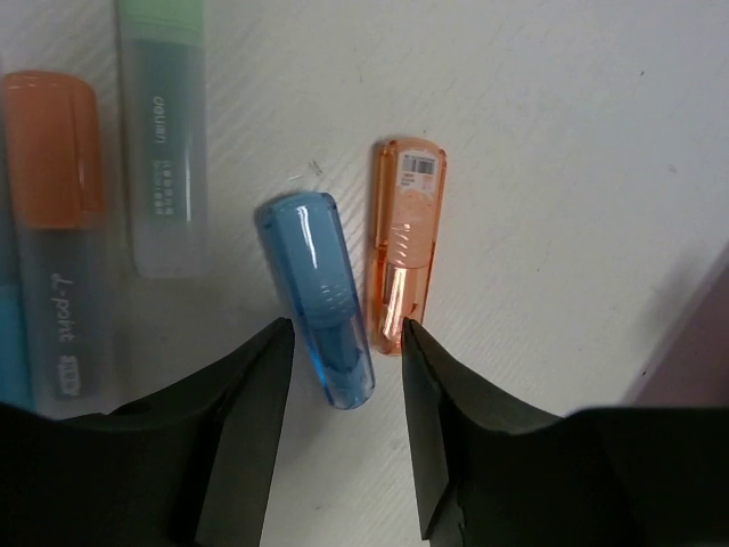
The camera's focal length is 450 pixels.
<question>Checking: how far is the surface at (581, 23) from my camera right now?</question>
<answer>20 cm</answer>
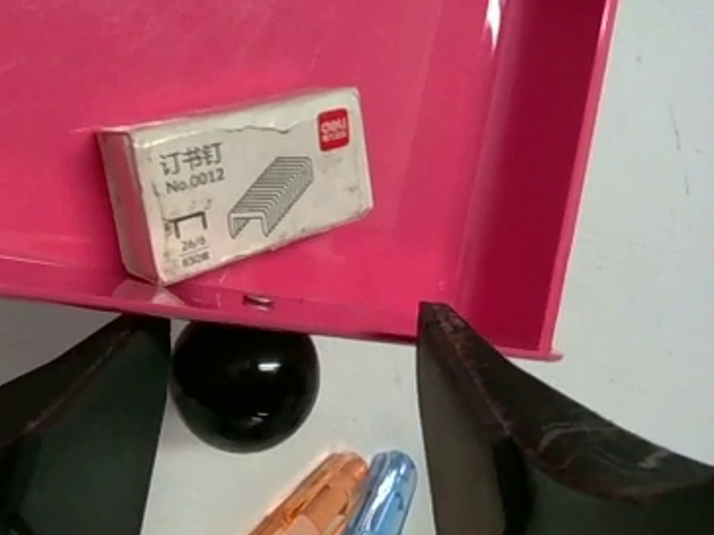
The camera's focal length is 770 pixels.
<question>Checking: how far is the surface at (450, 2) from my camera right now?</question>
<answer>20 cm</answer>
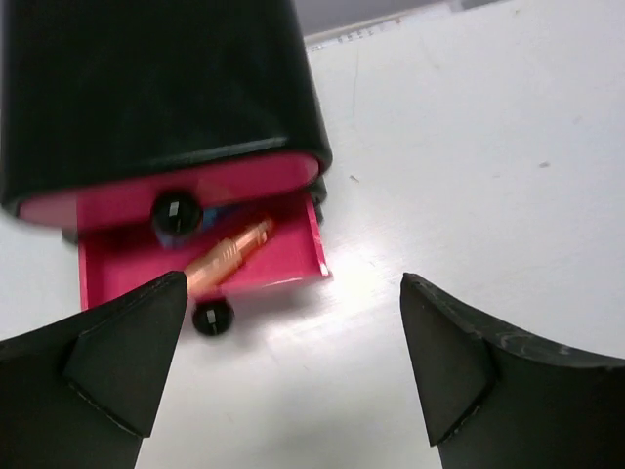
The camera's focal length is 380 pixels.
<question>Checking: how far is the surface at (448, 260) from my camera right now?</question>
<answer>37 cm</answer>
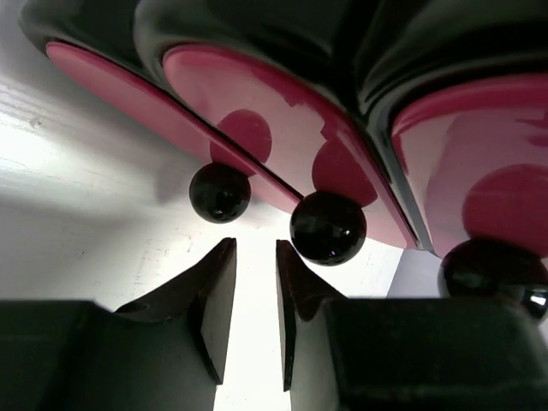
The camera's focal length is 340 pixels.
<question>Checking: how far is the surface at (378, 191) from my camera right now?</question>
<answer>10 cm</answer>
